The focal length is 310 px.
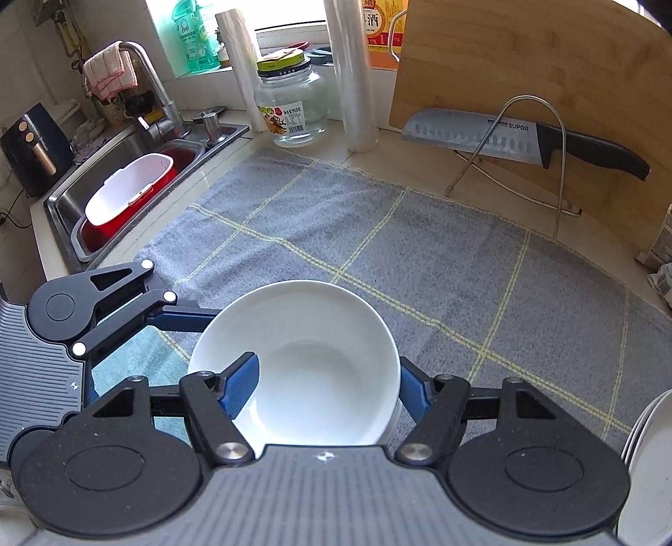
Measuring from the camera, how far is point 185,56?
0.576m

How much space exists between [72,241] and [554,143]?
2.551 ft

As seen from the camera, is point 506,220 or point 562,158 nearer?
point 562,158

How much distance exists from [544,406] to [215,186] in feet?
1.522

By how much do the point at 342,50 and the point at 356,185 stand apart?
0.581ft

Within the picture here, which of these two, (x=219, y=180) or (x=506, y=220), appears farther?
(x=219, y=180)

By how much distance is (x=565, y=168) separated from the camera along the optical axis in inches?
8.99

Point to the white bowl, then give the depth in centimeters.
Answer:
(318, 336), 15.3 centimeters

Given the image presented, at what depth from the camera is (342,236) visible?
328mm

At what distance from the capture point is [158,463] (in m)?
0.047

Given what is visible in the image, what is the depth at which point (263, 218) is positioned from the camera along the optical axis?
36.4 cm

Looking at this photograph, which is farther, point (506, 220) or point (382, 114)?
point (382, 114)

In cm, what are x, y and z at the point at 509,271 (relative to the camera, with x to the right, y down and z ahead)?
(18.0, -1.5, 26.9)

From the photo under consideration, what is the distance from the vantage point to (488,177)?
0.344 metres

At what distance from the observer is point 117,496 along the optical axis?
3.6 centimetres

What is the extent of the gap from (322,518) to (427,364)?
214 mm

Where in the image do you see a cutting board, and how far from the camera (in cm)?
(546, 84), 20.0 cm

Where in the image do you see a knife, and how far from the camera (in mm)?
(474,134), 280 mm

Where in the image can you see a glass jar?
[293, 105]

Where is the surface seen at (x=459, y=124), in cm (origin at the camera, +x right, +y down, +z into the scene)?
(14.7, -17.9, 28.6)

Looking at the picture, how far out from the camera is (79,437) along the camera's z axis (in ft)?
0.151

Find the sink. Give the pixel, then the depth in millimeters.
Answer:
(125, 177), 545 millimeters
